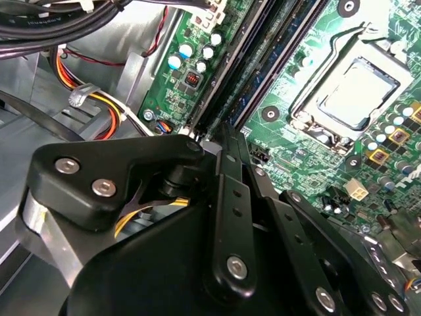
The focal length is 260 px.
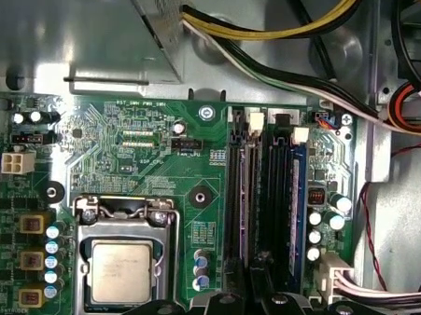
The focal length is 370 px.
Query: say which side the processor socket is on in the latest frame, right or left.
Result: Left
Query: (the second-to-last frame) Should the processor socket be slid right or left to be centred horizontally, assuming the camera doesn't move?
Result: Left
